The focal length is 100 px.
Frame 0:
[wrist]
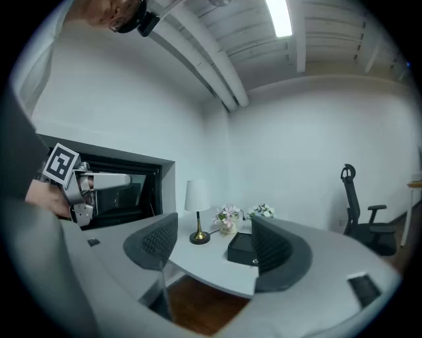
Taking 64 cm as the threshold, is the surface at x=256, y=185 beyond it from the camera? Yes.
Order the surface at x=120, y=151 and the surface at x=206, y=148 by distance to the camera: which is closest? The surface at x=120, y=151.
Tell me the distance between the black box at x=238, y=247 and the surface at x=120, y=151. 98 cm.
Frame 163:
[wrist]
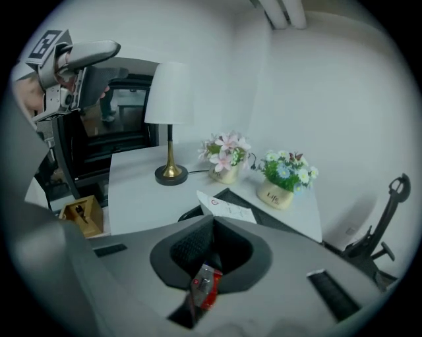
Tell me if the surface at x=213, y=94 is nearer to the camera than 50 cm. No.
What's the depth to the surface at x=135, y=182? 31 cm.
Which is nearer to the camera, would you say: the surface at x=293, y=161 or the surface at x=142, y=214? The surface at x=142, y=214.
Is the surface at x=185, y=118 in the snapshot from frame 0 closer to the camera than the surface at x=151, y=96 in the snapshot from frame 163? No.
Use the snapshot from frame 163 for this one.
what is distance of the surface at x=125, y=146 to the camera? 110 cm.
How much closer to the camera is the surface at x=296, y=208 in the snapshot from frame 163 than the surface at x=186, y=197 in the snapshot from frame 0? 25 cm.
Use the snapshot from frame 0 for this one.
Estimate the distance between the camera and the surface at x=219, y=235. 56 cm.
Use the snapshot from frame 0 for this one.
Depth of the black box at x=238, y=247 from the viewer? 34 cm.
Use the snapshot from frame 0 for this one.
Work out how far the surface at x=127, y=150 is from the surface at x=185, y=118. 87 cm.
